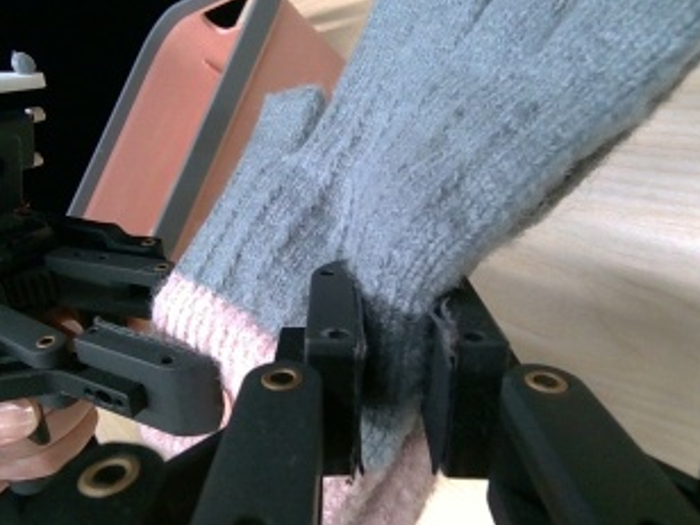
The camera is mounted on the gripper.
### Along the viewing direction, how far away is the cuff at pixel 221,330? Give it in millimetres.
134mm

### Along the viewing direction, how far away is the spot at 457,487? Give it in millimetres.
204mm

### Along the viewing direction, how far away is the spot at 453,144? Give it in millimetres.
91mm

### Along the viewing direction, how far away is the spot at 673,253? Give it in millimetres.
181mm

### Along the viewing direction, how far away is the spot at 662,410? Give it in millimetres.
167mm

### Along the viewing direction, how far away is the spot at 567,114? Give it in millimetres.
80mm

